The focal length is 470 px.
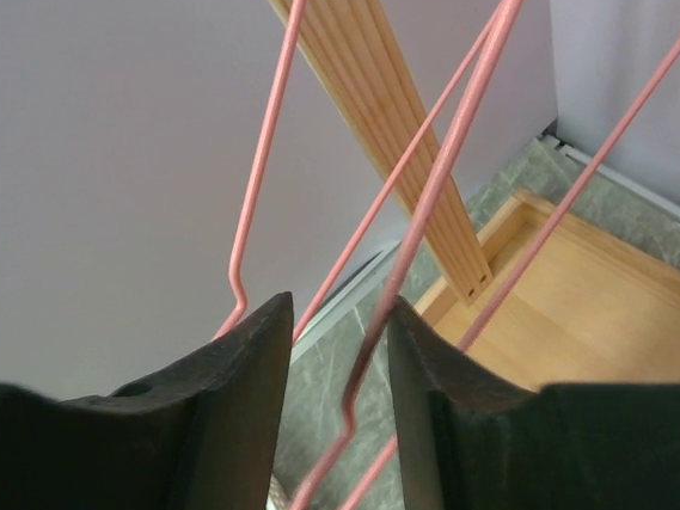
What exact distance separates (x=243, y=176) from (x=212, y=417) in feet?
1.218

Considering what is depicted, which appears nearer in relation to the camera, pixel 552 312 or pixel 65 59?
pixel 65 59

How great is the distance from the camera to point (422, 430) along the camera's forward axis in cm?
7.0

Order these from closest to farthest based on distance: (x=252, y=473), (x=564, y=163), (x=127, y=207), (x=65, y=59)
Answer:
1. (x=252, y=473)
2. (x=65, y=59)
3. (x=127, y=207)
4. (x=564, y=163)

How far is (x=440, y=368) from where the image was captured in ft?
0.284

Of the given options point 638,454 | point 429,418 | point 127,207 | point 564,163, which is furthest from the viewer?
point 564,163

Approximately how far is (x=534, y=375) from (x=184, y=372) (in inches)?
18.45

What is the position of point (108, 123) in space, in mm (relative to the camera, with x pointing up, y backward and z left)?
(92, -329, 162)

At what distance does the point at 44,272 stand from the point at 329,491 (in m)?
0.368

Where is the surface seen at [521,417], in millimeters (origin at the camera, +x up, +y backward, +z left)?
(-13, -38, -15)

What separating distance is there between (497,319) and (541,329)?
47mm

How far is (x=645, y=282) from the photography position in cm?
46.4

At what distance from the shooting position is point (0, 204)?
1.054 feet

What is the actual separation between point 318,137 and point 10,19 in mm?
243

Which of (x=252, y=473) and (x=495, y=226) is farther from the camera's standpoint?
(x=495, y=226)

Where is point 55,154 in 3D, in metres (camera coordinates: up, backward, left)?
(0.068, -0.322, 0.194)

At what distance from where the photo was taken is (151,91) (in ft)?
1.088

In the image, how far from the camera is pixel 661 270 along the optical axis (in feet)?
1.430

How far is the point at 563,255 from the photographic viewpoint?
518 millimetres

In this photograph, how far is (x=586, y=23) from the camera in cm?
44.8

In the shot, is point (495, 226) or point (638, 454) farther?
point (495, 226)

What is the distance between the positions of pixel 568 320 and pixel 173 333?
1.362 ft

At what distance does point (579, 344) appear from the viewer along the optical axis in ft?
1.558
